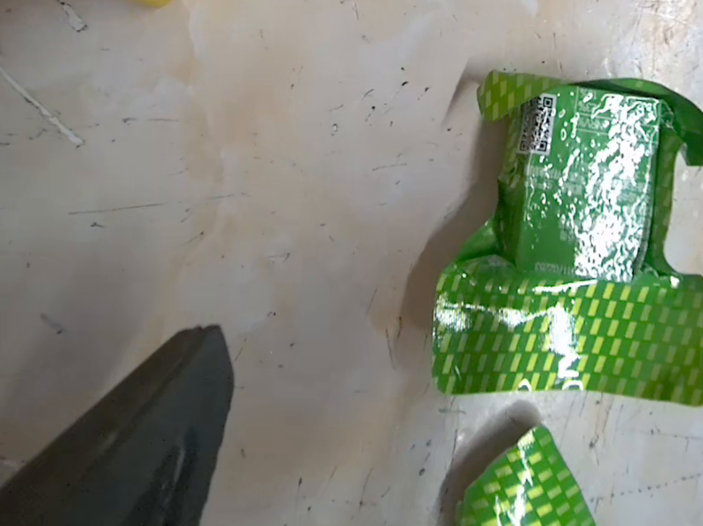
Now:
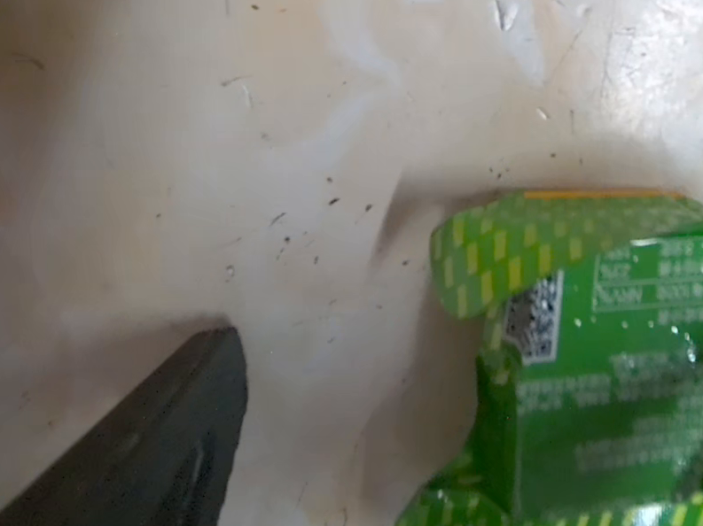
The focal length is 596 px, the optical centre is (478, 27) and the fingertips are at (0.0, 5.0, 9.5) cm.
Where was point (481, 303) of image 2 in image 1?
[507, 110]
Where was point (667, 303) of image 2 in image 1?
[619, 134]
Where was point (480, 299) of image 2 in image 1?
[507, 108]
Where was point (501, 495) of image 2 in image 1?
[510, 254]
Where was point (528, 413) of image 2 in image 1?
[531, 189]
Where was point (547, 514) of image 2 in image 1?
[539, 266]
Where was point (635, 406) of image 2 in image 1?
[598, 202]
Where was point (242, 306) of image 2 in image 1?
[340, 154]
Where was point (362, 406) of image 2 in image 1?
[417, 237]
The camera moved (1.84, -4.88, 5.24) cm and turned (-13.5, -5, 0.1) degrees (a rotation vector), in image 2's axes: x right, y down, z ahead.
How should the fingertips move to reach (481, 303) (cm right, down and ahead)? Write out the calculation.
Match in image 1: (507, 110)
Lens distortion: small
Corrected for the turn = (507, 110) rotated by (13.5, 5, -0.1) degrees = (559, -31)
Disparity in y = -31 - 303 = -334 px
Pixels from centre = -31 - 27 = -58 px
Depth = (focal length * move down - pixels from centre * move ahead) / disparity = (596 * (-4.88) - (-58) * 5.24) / (-334) = (-2908.48 - (-303.92)) / (-334) = -2604.56 / (-334) = 7.8 cm
Right of the camera ~ 0.0 cm
Down from the camera ~ 3.4 cm
Offset = (right, down, depth) - fingertips = (0.0, 3.4, 7.8) - (0.0, 5.0, 9.5) = (0.0, -1.6, -1.7) cm
Would the fingertips close on that exact spot? no
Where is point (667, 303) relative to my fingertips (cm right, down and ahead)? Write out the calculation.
Match in image 1: (619, 134)
Lens distortion: small
Corrected for the turn = (619, 134) rotated by (13.5, 5, -0.1) degrees = (673, -7)
Disparity in y = -7 - 303 = -310 px
Pixels from centre = -7 - 27 = -34 px
Depth = (focal length * move down - pixels from centre * move ahead) / disparity = (596 * (-4.88) - (-34) * 5.24) / (-310) = (-2908.48 - (-178.16)) / (-310) = -2730.32 / (-310) = 8.8 cm
Right of the camera ~ 2.8 cm
Down from the camera ~ 3.8 cm
Offset = (right, down, depth) - fingertips = (2.8, 3.8, 8.8) - (0.0, 5.0, 9.5) = (2.8, -1.2, -0.7) cm
Would the fingertips close on that exact spot? maybe
